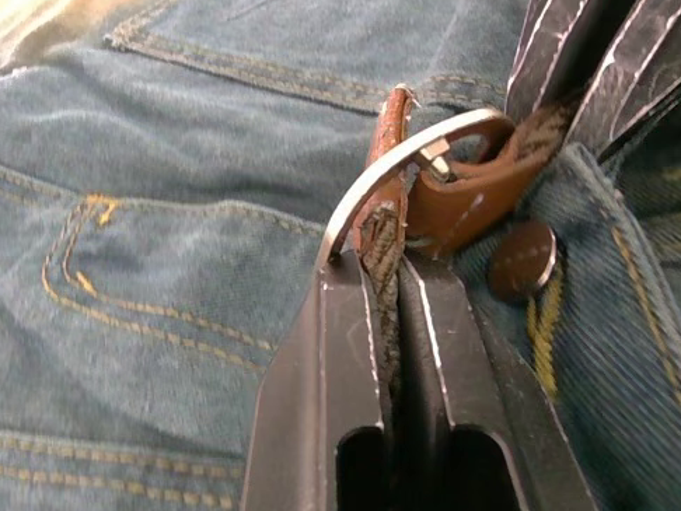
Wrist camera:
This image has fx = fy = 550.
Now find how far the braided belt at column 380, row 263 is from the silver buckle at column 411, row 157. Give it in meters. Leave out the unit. 0.017
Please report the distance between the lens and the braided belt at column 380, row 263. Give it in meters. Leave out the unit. 0.083
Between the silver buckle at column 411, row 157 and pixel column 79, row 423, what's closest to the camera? silver buckle at column 411, row 157
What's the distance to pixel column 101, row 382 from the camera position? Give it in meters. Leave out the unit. 0.135
